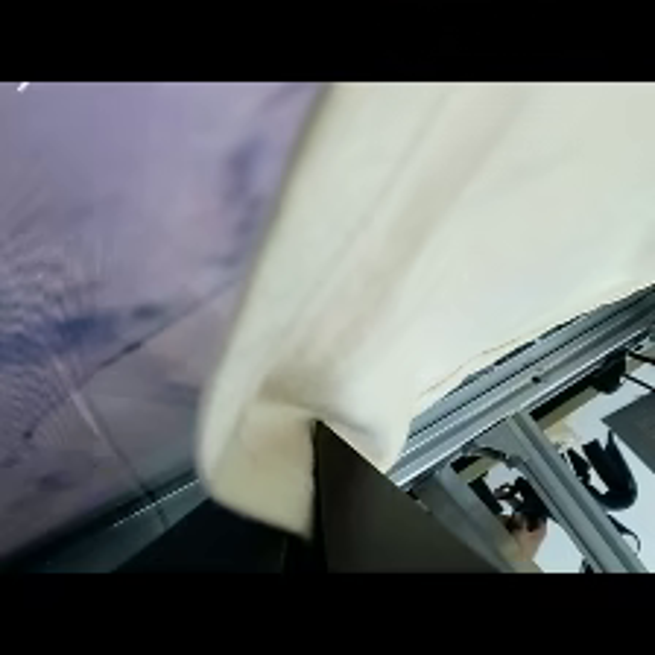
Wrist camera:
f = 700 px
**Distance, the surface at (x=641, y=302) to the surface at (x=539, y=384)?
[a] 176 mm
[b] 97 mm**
b

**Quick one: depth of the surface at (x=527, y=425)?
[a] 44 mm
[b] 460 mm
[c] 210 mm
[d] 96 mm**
b

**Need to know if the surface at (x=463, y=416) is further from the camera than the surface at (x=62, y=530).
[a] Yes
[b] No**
a

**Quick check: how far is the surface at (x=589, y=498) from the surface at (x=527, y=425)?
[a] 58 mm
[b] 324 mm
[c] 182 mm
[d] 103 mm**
a

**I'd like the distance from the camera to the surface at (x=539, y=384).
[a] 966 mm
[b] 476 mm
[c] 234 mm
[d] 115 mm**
b

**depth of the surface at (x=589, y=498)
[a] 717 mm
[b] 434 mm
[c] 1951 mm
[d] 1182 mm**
b

